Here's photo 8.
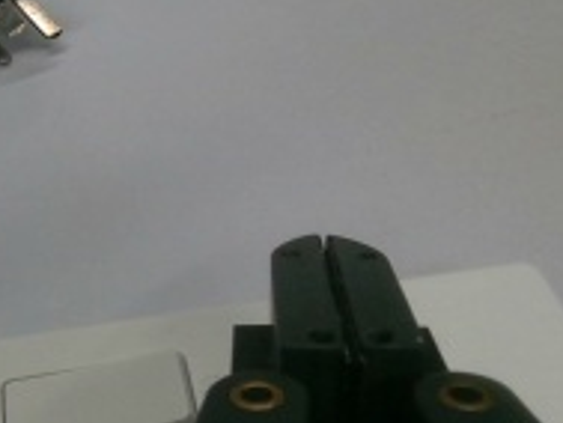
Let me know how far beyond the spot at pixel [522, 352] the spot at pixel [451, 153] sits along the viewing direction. 0.08 meters.
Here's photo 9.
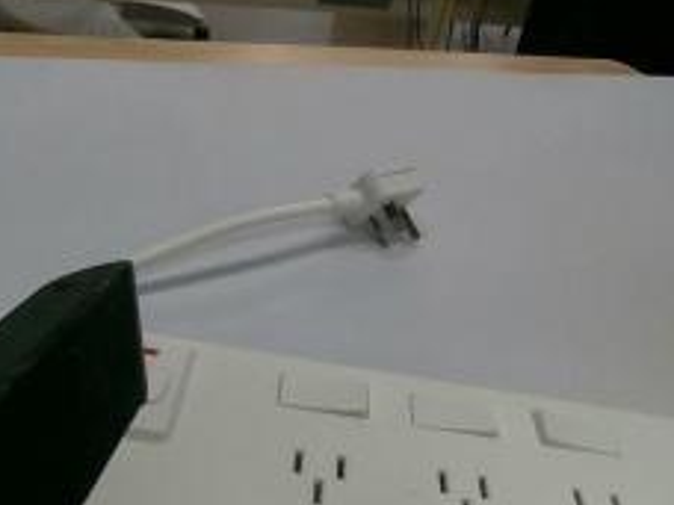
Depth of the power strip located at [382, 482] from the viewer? 0.19 meters.
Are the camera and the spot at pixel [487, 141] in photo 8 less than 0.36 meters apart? Yep.
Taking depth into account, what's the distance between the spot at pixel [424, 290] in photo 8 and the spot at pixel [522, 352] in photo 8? 0.02 meters.
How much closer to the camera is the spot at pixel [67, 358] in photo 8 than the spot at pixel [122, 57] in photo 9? 0.40 meters.
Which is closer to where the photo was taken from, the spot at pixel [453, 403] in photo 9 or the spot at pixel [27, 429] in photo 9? The spot at pixel [27, 429] in photo 9.
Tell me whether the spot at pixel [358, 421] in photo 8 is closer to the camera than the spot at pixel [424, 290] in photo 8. Yep.
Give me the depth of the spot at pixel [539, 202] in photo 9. 0.40 meters.
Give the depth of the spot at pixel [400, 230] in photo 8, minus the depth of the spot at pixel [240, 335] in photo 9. -0.09 meters.
